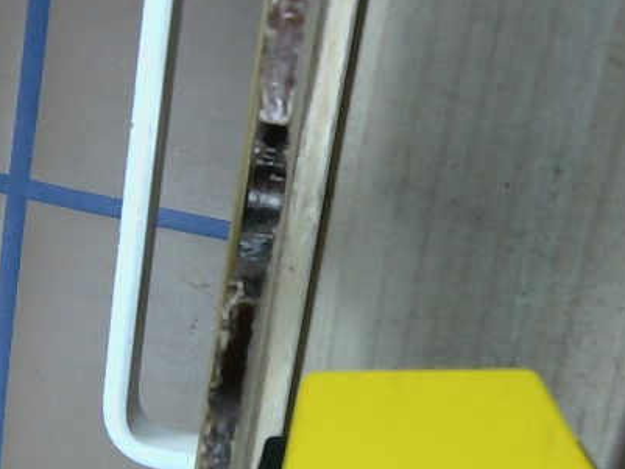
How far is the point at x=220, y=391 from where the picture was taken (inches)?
The depth of the point at x=220, y=391 is 7.2 inches.
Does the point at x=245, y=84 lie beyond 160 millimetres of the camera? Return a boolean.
True
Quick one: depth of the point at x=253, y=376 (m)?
The point at x=253, y=376 is at a depth of 0.185 metres.
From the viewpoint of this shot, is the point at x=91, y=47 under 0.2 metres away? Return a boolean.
False
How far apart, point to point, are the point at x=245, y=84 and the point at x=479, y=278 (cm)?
As the crow flies, the point at x=245, y=84 to the point at x=479, y=278 is 16.4 centimetres.
